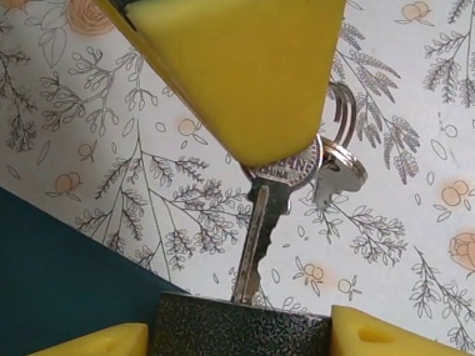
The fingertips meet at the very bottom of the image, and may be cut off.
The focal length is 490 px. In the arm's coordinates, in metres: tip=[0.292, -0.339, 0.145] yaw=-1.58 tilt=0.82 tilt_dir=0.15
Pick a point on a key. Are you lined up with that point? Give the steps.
Key: pixel (254, 229)
Going straight down, the gripper lands at: (231, 339)
Gap right in the image ~ 0.005 m
Gap up in the image ~ 0.022 m
Image right, in the arm's axes = (cos(yaw), sin(yaw)) = (cos(-1.58), sin(-1.58)) = (-0.009, -1.000)
Image up, in the arm's axes = (-sin(yaw), cos(yaw)) = (1.000, -0.009)
Move = gap right * image right + gap up * image up = 0.005 * (-0.009, -1.000) + 0.022 * (1.000, -0.009) = (0.022, -0.005) m
Target = tip + move = (0.292, -0.339) + (0.022, -0.005) = (0.314, -0.344) m
Distance to move = sqrt(0.022**2 + (-0.005)**2) = 0.023 m
Lined up (within 0.02 m)? 0.023 >= 0.02, so no
